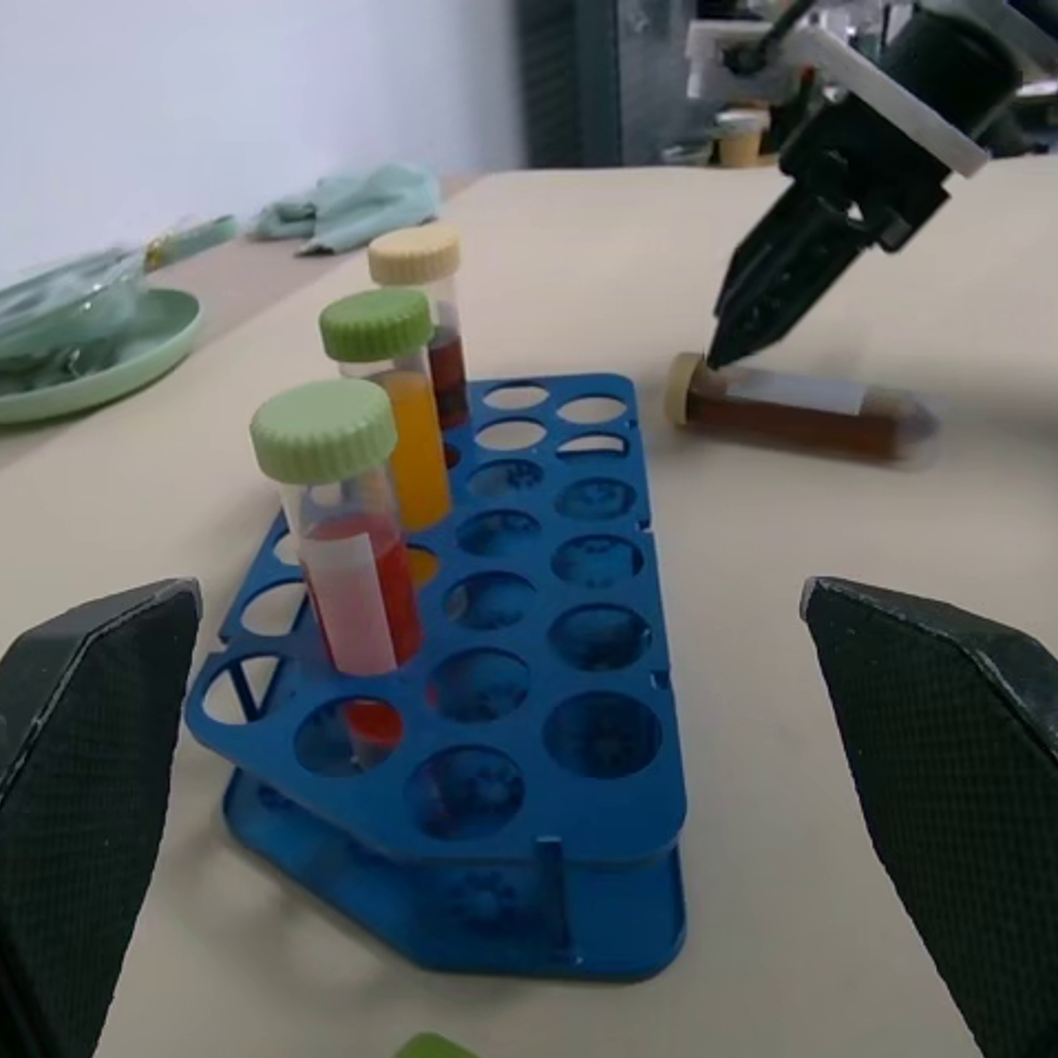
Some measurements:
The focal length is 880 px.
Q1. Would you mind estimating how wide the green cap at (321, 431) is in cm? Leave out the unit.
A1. 3.2

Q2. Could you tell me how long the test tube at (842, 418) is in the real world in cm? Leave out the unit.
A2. 11.0

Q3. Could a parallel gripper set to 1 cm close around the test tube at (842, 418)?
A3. no

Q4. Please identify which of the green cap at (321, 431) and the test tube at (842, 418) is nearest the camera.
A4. green cap

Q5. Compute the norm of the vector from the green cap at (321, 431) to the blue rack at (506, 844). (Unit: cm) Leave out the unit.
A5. 9.9

